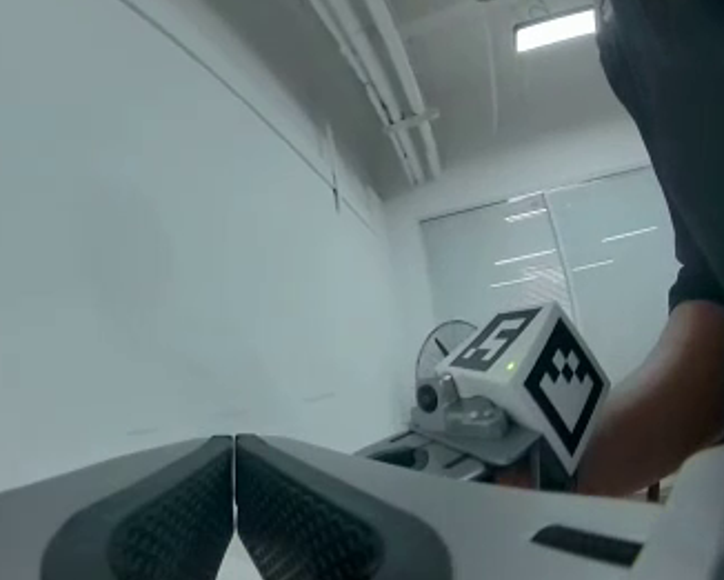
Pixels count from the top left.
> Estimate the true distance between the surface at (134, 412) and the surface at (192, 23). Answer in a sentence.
Measured point to point, the surface at (134, 412) and the surface at (192, 23) are 118 cm apart.
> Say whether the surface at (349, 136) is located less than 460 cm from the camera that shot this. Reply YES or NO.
YES
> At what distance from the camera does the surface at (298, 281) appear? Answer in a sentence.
The distance between the lens and the surface at (298, 281) is 120 cm.
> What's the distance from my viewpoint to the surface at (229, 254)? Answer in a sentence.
Along the camera's viewing axis, the surface at (229, 254) is 83 cm out.
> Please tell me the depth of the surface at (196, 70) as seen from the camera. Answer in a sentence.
Measured from the camera, the surface at (196, 70) is 80 cm away.
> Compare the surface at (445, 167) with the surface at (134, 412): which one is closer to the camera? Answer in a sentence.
For the surface at (445, 167) versus the surface at (134, 412), closer to the camera is the surface at (134, 412).
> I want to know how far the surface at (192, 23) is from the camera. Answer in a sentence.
From the lens, the surface at (192, 23) is about 82 cm away.
